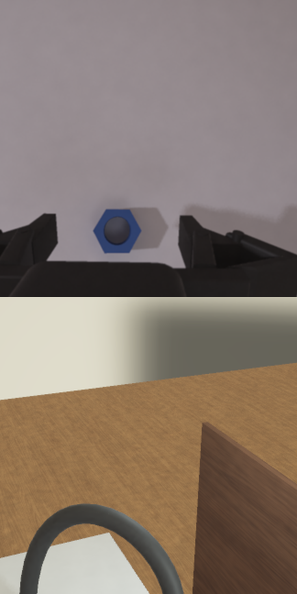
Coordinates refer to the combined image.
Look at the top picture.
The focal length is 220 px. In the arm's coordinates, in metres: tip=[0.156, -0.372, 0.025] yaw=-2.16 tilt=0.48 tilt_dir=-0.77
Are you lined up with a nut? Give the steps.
Nut: pixel (124, 245)
Where the gripper would land: (116, 227)
Gap right in the image: about 0.006 m
Gap up in the image: about -0.013 m
Image right, in the arm's axes = (cos(yaw), sin(yaw)) = (cos(-2.16), sin(-2.16)) = (-0.556, -0.831)
Image up, in the arm's axes = (-sin(yaw), cos(yaw)) = (0.831, -0.556)
Move = gap right * image right + gap up * image up = 0.006 * (-0.556, -0.831) + (-0.013) * (0.831, -0.556) = (-0.014, 0.002) m
New position = tip + move = (0.156, -0.372) + (-0.014, 0.002) = (0.142, -0.370) m
Distance to move = sqrt((-0.014)^2 + 0.002^2) = 0.014 m
Lined up (within 0.02 m)? 0.014 < 0.02, so yes
